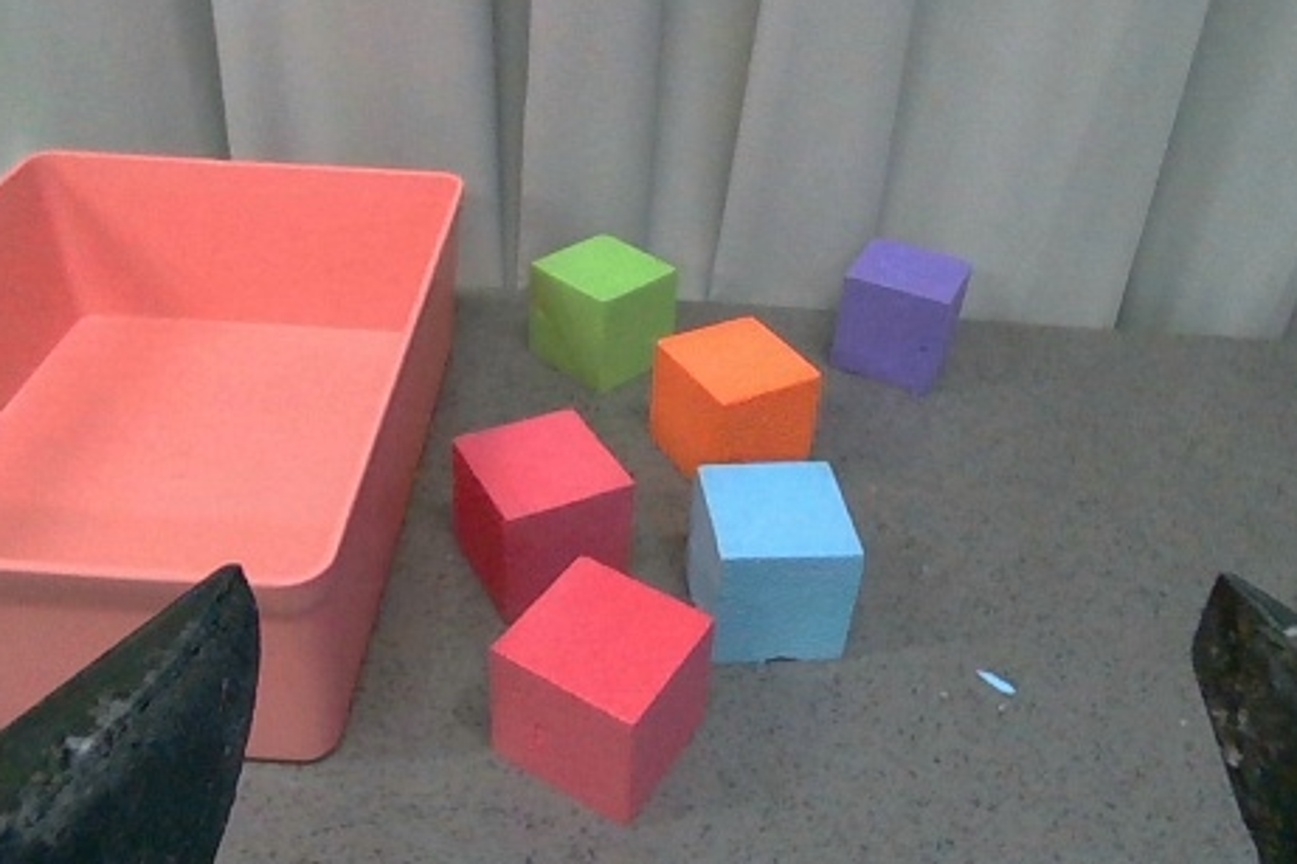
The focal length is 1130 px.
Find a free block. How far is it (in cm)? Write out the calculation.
Location: (775, 555)
Opposite edges: (769, 462), (780, 659)
Span in the image = √((780 - 769)² + (659 - 462)²) = 197 px
True span ≈ 8.3 cm
Depth = focal length × true span / span in the image = 1130 × 8.3 / 197 = 47.6 cm
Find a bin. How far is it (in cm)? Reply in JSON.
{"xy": [395, 420], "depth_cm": 46.3}
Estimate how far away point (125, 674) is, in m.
0.081
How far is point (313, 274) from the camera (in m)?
0.659
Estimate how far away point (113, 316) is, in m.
0.677
